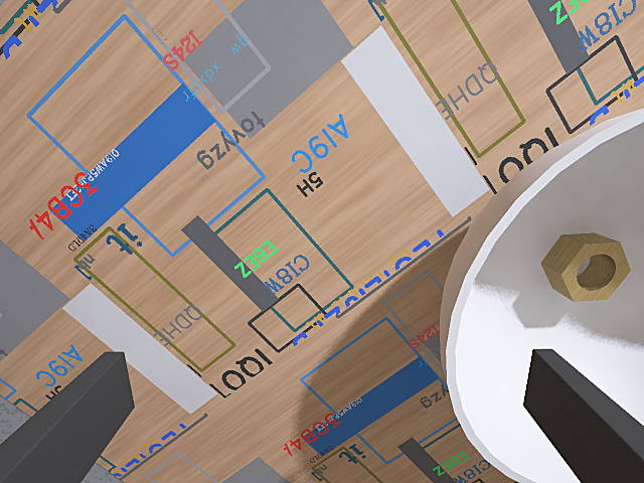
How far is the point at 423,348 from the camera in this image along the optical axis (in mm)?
173

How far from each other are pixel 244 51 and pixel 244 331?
11.8 cm

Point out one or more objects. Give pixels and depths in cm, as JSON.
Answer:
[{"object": "nut", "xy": [595, 274], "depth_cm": 15.4}, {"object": "bowl", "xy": [535, 310], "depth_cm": 16.5}]

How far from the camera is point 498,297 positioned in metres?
0.16

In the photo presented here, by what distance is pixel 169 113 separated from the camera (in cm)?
13.5

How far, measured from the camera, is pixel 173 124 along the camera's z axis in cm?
13.7

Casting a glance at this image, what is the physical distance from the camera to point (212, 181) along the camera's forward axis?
144 mm

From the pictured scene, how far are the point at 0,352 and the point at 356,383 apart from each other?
16.8 centimetres

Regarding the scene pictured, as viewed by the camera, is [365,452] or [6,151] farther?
[365,452]

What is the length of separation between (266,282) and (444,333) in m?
0.08

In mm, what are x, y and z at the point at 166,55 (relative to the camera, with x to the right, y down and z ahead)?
(-57, -68, 130)

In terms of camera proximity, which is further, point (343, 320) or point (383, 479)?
point (383, 479)

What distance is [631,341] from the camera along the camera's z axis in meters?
0.16

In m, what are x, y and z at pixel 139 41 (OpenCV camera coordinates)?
(-0.066, -0.072, 0.128)

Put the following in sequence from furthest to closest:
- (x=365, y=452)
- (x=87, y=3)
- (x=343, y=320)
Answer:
(x=365, y=452) → (x=343, y=320) → (x=87, y=3)

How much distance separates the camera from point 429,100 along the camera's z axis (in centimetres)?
13.9

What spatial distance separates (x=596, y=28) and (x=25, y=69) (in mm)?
213

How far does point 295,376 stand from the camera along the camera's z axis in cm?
17.4
